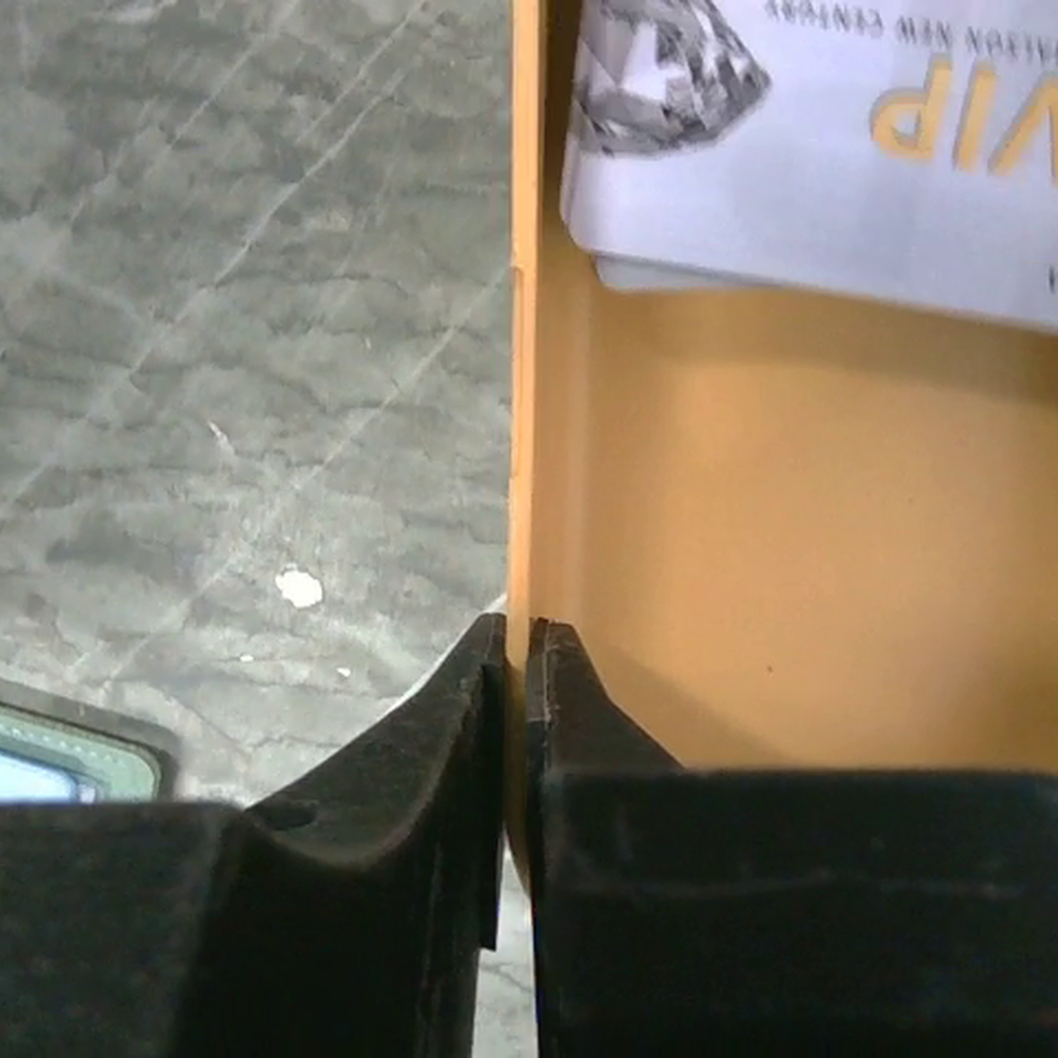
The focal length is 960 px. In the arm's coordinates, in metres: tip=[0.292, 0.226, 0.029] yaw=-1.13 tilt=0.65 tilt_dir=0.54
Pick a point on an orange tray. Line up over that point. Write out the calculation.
Orange tray: at (911, 538)
Where the gripper would land: (537, 605)
Error right in the image ≈ 0.064 m
Error up in the image ≈ 0.013 m
Image right, in the arm's axes = (cos(yaw), sin(yaw)) = (cos(-1.13), sin(-1.13)) = (0.427, -0.904)
Image up, in the arm's axes = (-sin(yaw), cos(yaw)) = (0.904, 0.427)
Move = error right × image right + error up × image up = 0.064 × (0.427, -0.904) + 0.013 × (0.904, 0.427) = (0.039, -0.052) m
Goal = tip + move = (0.292, 0.226) + (0.039, -0.052) = (0.331, 0.174) m
Distance to move = √(0.039² + (-0.052)²) = 0.065 m
Already lined up (within 0.02 m)? 0.065 ≥ 0.02, so no
